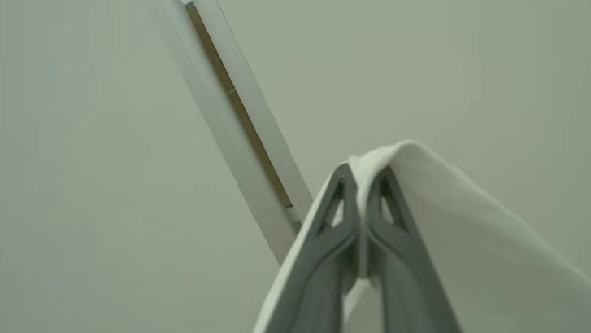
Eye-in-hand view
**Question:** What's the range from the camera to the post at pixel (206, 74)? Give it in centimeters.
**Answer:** 52.8 cm

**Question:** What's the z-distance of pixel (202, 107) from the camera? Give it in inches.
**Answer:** 21.3 in

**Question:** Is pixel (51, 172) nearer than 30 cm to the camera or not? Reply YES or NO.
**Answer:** NO

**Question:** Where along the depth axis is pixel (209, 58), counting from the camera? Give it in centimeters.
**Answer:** 52.8 cm

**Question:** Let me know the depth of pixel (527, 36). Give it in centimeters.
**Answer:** 39.9 cm

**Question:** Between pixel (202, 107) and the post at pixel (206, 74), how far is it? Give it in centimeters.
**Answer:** 4.4 cm

